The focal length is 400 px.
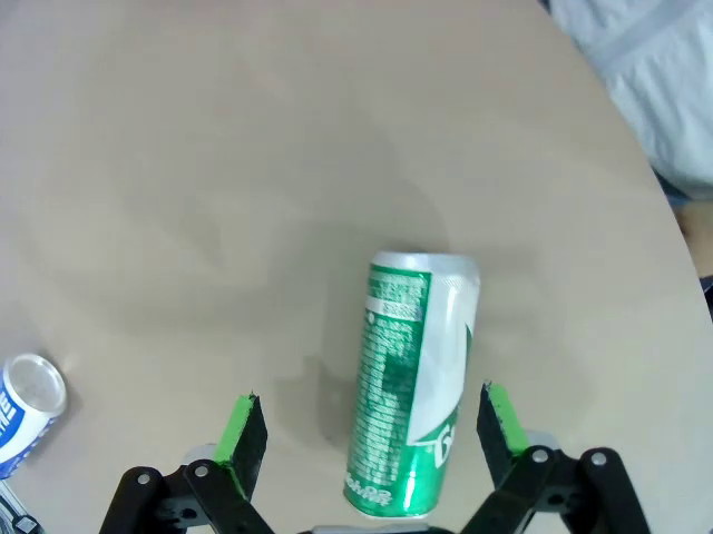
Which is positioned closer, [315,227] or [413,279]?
[413,279]

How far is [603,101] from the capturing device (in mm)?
201

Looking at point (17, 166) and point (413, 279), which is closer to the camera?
point (413, 279)

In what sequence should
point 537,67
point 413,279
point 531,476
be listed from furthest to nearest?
point 537,67
point 413,279
point 531,476

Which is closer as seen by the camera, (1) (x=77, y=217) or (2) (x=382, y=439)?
(2) (x=382, y=439)

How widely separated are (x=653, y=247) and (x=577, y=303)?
6.7 cm

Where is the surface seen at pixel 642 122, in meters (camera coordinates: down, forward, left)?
(-0.090, 0.192, -0.175)

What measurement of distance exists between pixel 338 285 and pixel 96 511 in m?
0.279

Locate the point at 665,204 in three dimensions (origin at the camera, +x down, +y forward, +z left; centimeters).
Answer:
(-4.2, 20.4, -19.9)

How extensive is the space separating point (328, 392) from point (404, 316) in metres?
0.082

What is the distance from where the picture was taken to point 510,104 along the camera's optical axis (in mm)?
205

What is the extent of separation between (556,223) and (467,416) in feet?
0.404

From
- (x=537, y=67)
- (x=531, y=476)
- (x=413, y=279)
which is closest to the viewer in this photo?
(x=531, y=476)

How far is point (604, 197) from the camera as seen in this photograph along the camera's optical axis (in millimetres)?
207

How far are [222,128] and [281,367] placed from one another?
140 millimetres

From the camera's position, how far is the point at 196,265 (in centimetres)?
22.0

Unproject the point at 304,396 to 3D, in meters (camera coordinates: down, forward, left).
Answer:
(0.073, 0.224, 0.029)

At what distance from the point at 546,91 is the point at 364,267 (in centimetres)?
14.9

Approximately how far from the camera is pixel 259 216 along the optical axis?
21.6 cm

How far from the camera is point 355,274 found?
0.217 meters

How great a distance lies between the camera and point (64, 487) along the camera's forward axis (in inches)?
9.48

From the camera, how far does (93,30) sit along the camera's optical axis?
0.685ft

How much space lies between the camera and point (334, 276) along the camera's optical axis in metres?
0.217
